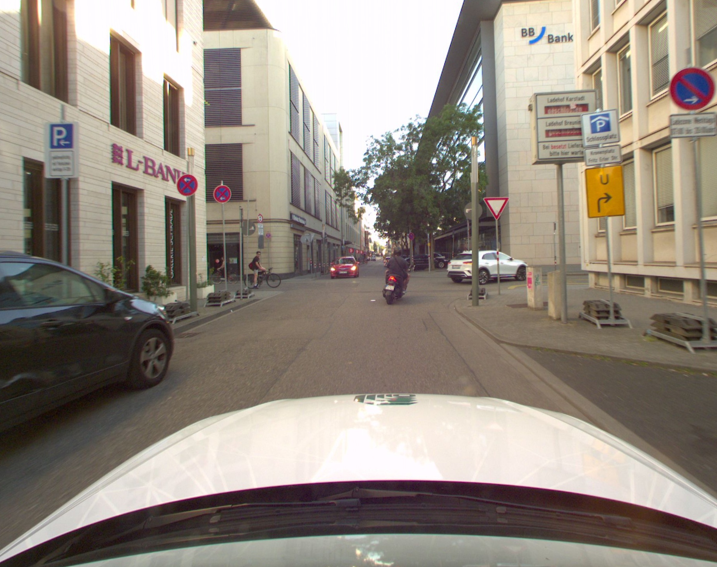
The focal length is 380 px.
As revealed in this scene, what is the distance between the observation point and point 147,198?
1164 centimetres

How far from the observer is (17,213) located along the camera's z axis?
25.2ft

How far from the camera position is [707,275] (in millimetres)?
7419

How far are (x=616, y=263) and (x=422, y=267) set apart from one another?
2424 cm

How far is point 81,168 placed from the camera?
6.28 meters

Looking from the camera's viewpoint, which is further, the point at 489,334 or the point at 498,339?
the point at 489,334

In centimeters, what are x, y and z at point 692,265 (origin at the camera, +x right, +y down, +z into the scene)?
(728, -37, 781)

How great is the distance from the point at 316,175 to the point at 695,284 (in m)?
35.9

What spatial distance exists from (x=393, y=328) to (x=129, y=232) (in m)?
8.66

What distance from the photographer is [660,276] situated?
9015 mm

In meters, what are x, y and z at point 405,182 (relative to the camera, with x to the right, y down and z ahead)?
(3.15, -6.61, 24.35)

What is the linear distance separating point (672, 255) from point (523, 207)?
22.0m

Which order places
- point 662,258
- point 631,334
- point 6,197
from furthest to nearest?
1. point 662,258
2. point 6,197
3. point 631,334

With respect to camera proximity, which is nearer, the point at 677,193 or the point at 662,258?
the point at 677,193

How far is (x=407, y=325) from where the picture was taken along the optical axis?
7.96 meters

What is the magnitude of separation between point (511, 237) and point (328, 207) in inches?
1020

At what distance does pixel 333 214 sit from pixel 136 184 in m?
43.8

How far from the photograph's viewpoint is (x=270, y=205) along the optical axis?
1065 inches

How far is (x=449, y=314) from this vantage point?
9.31 m

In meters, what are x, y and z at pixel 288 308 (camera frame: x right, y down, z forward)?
(-2.02, 0.69, 11.33)

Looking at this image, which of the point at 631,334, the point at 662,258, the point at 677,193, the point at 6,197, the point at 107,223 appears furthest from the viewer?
the point at 107,223

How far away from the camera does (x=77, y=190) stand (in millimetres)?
9138

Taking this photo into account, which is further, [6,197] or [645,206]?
[645,206]
